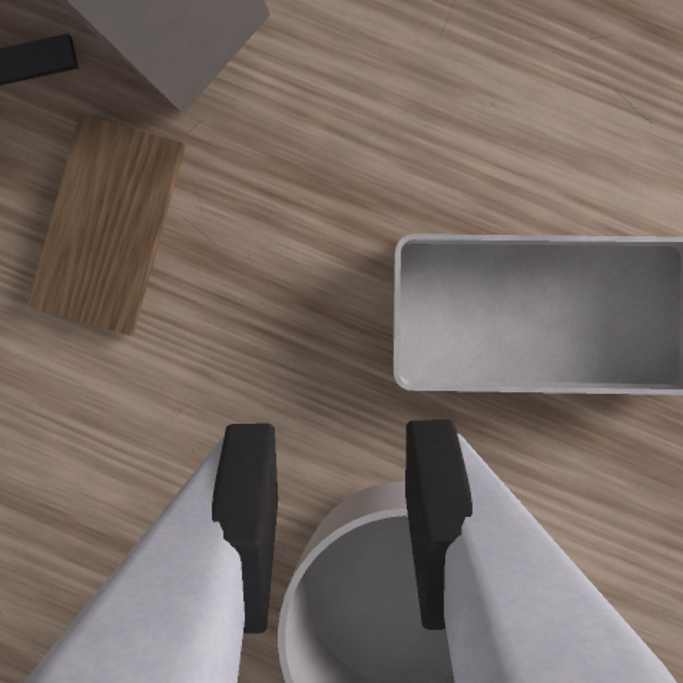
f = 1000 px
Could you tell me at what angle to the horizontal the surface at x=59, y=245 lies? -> 0 degrees
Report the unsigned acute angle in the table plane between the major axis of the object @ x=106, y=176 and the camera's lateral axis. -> 74 degrees
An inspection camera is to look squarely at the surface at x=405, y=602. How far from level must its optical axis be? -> 90 degrees
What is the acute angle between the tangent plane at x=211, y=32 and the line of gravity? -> 0 degrees
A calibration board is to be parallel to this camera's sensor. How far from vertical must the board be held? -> 87 degrees
